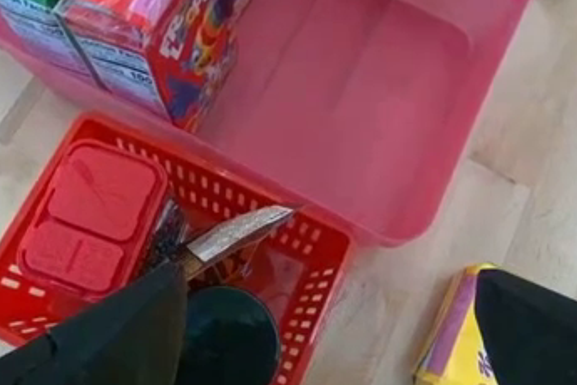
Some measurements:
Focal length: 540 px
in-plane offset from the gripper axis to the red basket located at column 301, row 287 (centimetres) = left 0.1 / down 9.6
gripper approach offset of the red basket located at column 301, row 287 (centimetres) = 16.9
